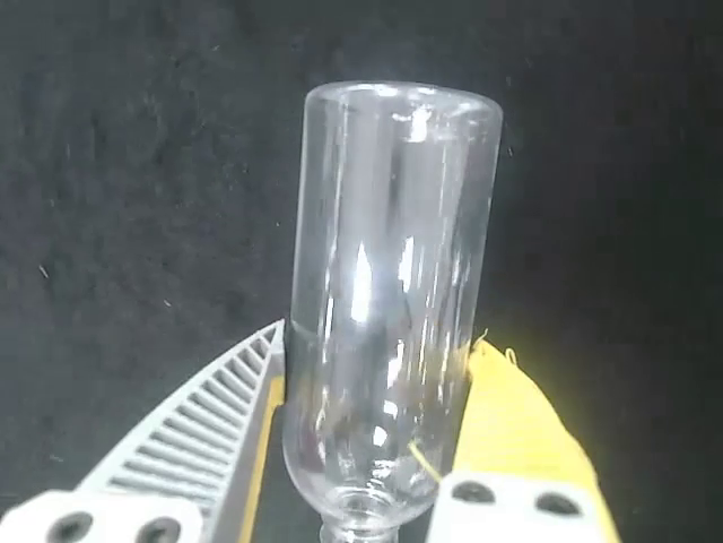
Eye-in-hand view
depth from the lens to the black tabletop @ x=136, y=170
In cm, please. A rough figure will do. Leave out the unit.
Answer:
18
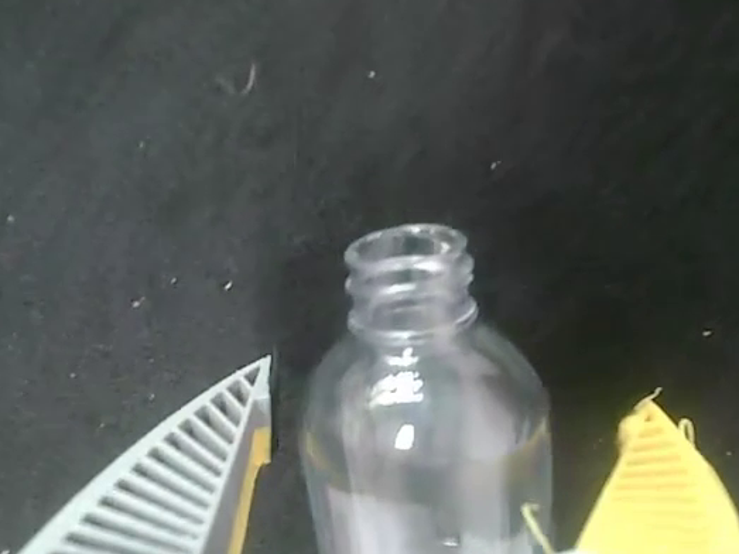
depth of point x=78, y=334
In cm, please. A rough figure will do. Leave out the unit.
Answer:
14
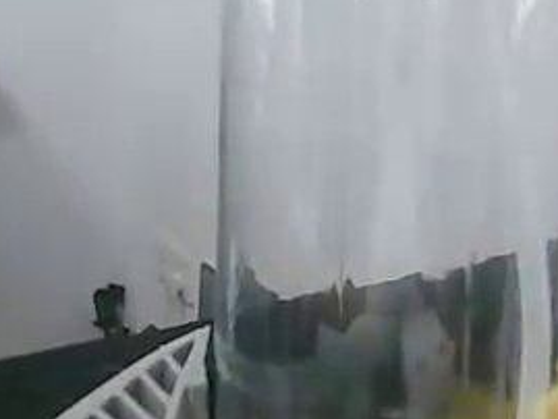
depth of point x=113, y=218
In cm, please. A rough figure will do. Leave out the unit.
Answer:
208
